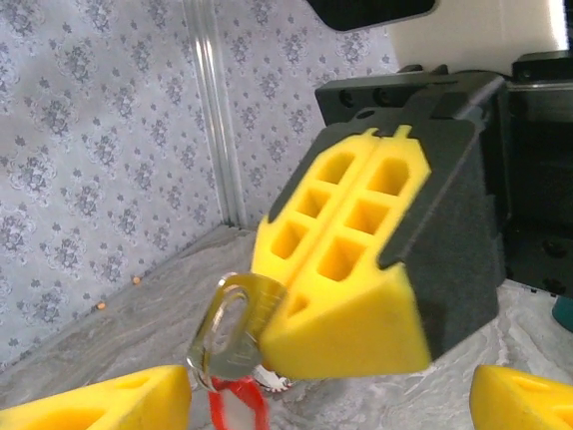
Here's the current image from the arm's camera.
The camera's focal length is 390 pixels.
What's the distance from my viewpoint to the keys at <238, 344> in cm? Use a full sentence. From the lens, the keys at <238, 344> are about 8.7 cm away.
How much lateral travel brings the tool tip in line with the keys at <238, 344> in cm? Use a full sentence. The side offset from the fingertips to the keys at <238, 344> works out to 2.0 cm left.
Where is the keys at <238, 344> vertically relative to where my hand is pointing, in the wrist camera image in cm? Use a full sentence. The TCP, moving up or down in the tool frame to center on the keys at <238, 344>, needs to go 1.3 cm up.
